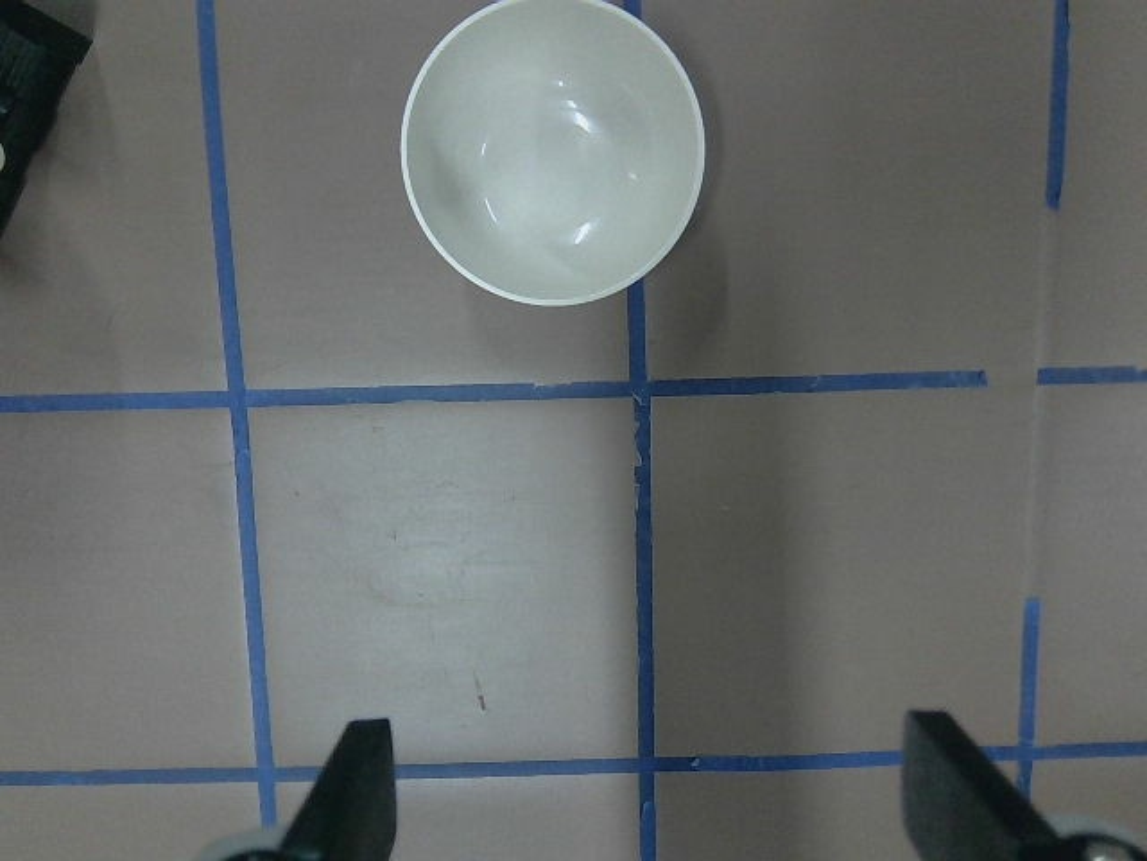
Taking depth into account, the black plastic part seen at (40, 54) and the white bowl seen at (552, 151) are 28.5 centimeters apart.
